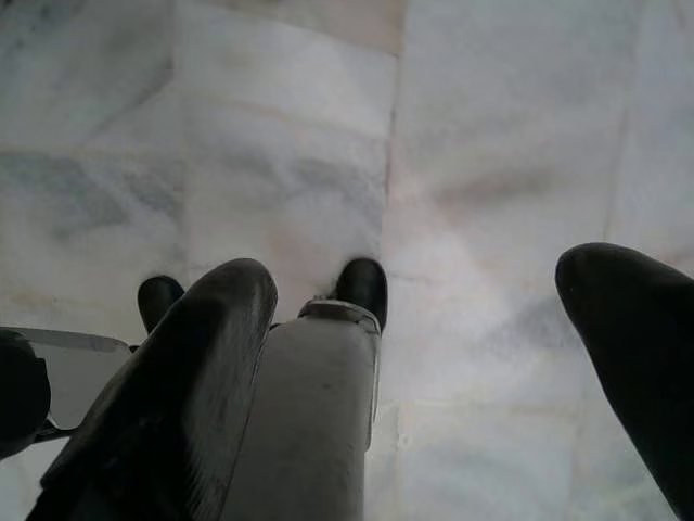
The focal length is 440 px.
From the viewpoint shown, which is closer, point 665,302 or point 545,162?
point 665,302

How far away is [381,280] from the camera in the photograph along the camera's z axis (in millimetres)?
599

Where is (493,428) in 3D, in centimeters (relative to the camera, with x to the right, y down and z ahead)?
(21.1, 25.2, 63.8)

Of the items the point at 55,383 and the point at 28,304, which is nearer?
the point at 55,383

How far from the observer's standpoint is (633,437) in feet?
0.260

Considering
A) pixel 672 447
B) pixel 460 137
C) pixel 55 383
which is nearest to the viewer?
pixel 672 447

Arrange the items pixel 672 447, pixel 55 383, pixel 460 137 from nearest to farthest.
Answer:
pixel 672 447 < pixel 55 383 < pixel 460 137

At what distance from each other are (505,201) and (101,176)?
0.562 m

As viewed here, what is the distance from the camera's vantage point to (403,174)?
59.8 centimetres

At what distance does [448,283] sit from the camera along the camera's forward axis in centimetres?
61.4

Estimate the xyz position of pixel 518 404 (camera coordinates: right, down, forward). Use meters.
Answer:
(0.246, 0.215, 0.634)

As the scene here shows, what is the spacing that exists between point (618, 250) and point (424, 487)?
0.662 metres

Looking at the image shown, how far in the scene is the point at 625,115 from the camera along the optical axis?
0.590 m

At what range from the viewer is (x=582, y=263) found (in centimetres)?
9.5

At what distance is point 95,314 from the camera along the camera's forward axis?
0.624m

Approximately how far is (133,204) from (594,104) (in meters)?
0.647

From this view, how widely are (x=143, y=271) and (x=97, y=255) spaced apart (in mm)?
70

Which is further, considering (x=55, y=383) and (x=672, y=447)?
(x=55, y=383)

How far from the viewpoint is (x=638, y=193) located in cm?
60.3

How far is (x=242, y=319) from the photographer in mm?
81

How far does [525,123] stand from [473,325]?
0.287 metres

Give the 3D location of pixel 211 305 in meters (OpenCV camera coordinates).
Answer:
(-0.024, 0.009, 0.077)

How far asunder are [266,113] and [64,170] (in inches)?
11.53
